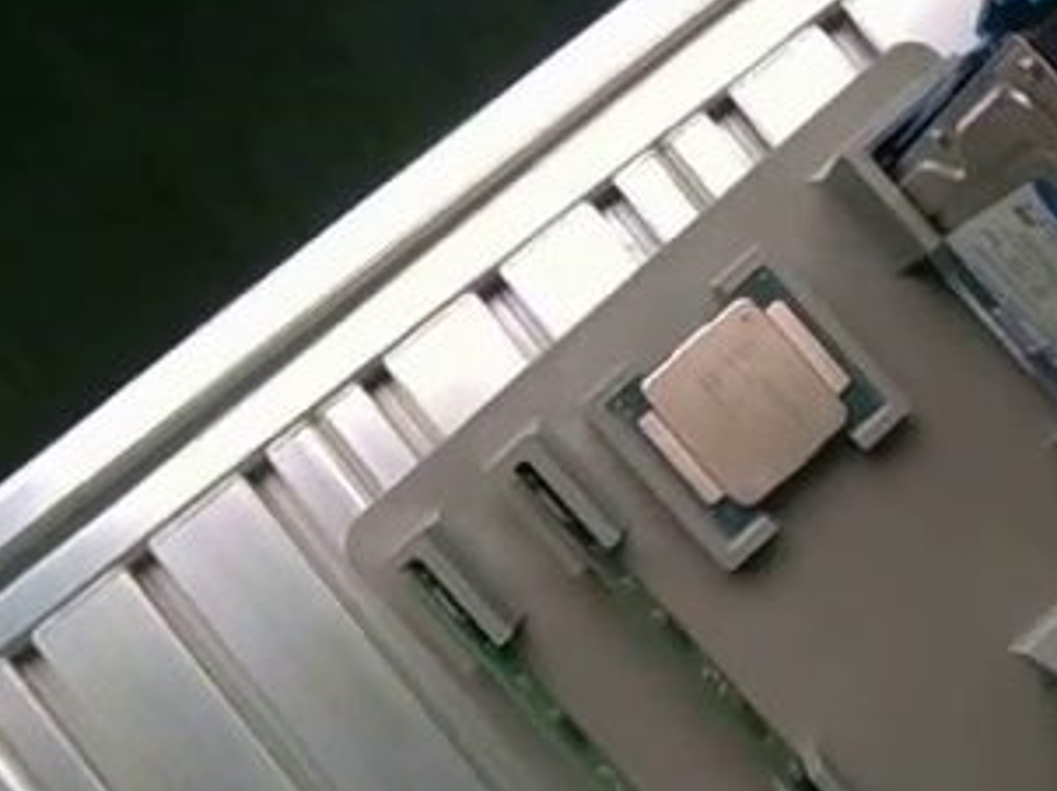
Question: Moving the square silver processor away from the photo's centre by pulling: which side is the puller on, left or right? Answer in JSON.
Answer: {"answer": "right"}

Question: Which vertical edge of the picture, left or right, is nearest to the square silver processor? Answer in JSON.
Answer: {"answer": "right"}

